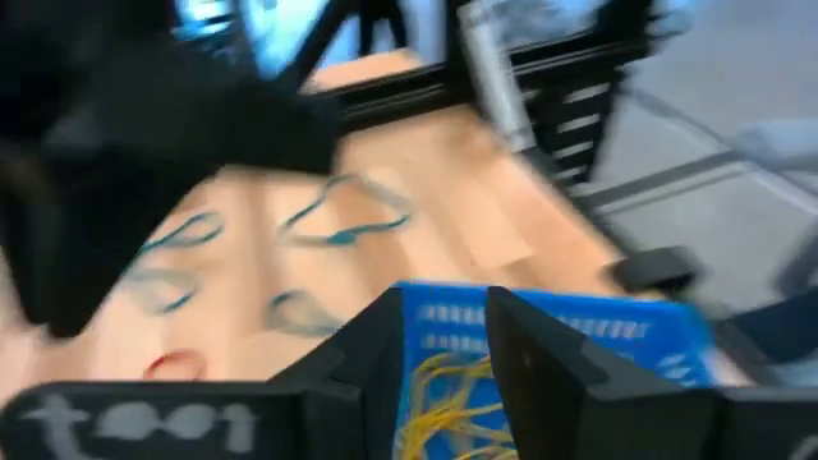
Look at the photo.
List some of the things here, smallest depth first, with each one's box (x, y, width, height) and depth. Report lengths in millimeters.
1. blue plastic basket: [399, 282, 314, 178], 204 mm
2. red rubber band: [143, 350, 63, 31], 265 mm
3. teal rubber band: [266, 290, 77, 47], 280 mm
4. teal rubber band: [279, 174, 134, 73], 363 mm

